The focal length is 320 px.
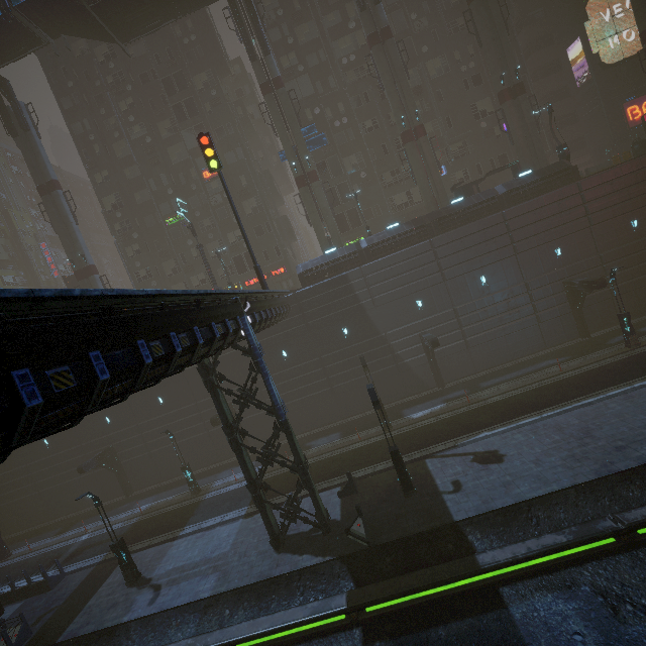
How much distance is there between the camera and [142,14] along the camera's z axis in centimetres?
2716

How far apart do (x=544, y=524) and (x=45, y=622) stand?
977 inches

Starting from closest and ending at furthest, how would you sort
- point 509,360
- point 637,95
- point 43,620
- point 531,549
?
point 531,549
point 43,620
point 509,360
point 637,95

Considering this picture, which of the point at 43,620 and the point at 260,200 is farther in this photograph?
the point at 260,200

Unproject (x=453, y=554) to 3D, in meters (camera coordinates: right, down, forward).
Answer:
(5.22, 9.25, 12.90)

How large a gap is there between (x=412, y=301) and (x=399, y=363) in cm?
543

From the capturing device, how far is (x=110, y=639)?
48.4 ft

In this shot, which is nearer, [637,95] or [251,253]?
[251,253]

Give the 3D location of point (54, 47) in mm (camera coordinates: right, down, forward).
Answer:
(-24984, -25547, 30000)

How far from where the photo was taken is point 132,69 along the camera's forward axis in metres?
37.4

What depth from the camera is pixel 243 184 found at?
37.9 m

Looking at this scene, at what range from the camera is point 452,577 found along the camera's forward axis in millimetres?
11578

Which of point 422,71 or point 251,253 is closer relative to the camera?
point 251,253

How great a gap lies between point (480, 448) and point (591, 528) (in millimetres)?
6107

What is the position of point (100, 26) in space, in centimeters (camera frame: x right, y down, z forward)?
(-1879, -2501, 2727)

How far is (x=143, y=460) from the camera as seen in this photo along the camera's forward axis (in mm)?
29875

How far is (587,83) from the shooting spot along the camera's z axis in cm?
3478

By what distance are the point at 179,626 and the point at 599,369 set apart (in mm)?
26960

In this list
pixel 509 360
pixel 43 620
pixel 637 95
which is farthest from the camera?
pixel 637 95

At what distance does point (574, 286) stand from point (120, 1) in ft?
138

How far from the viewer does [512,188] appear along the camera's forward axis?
26.2m

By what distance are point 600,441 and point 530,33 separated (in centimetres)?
4497

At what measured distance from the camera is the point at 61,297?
16.6 feet
